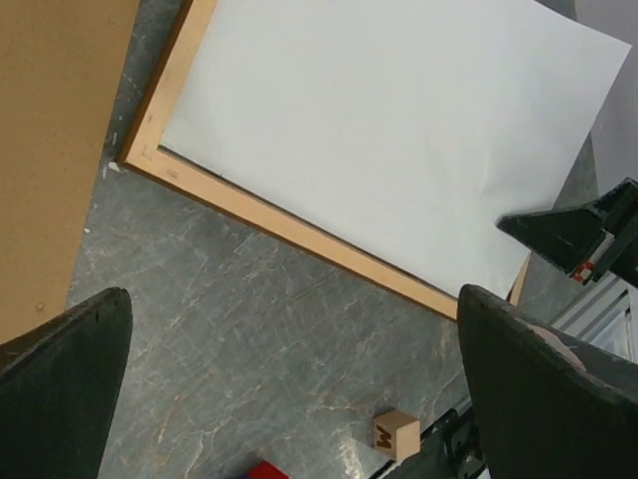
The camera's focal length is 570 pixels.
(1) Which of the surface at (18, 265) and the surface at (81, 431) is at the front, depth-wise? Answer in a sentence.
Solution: Comparing how far the surface at (18, 265) and the surface at (81, 431) are from the camera, the nearer is the surface at (81, 431).
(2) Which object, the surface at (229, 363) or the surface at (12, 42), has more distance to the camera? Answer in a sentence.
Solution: Between the surface at (229, 363) and the surface at (12, 42), the one lying at greater depth is the surface at (229, 363).
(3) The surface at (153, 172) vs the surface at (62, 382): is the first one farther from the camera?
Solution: yep
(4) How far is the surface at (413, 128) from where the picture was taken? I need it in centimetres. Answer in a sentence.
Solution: The surface at (413, 128) lies at roughly 50.8cm from the camera.
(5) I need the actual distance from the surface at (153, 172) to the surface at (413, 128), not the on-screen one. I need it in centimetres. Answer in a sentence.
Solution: The distance of the surface at (153, 172) from the surface at (413, 128) is about 25.7cm.
